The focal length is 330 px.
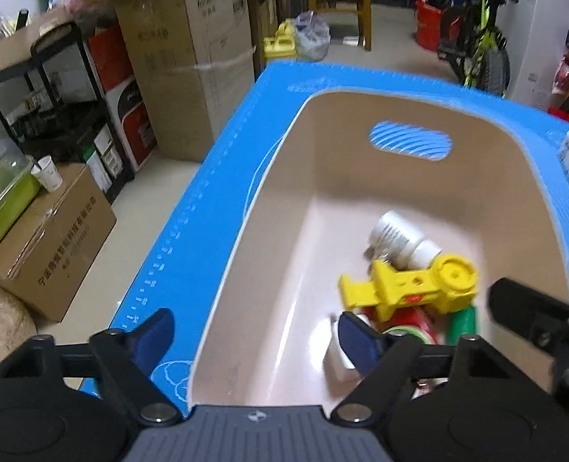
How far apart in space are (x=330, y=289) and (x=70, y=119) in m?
0.92

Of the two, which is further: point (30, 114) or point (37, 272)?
point (30, 114)

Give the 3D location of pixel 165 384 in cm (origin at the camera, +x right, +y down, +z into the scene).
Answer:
(-9.2, 12.0, 22.9)

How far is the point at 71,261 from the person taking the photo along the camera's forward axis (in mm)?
738

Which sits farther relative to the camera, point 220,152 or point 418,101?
point 220,152

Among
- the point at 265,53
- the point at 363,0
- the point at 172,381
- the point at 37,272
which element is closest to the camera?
the point at 172,381

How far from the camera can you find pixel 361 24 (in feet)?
5.53

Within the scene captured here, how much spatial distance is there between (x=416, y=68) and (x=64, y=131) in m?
1.66

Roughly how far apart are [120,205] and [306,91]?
74.5cm

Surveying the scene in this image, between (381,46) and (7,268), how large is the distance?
2.09 m

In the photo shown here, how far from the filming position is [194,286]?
0.29 metres

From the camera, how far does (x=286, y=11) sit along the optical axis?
1556mm

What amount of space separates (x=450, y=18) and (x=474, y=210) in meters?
1.53

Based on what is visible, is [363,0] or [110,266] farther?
[363,0]

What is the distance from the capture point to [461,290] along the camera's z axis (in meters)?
0.21

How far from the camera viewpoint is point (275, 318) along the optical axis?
25.3 centimetres

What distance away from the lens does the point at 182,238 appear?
1.060 feet

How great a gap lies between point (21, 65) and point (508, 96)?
5.955 feet

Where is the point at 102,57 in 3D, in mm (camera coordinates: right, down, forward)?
(-511, -504, 759)

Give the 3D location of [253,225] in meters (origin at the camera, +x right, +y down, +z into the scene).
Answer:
(-0.017, -0.003, 0.187)

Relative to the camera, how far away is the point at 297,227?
0.984ft

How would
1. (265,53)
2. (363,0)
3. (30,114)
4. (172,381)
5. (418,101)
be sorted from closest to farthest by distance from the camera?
(172,381)
(418,101)
(30,114)
(265,53)
(363,0)

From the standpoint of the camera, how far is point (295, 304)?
26.9 centimetres
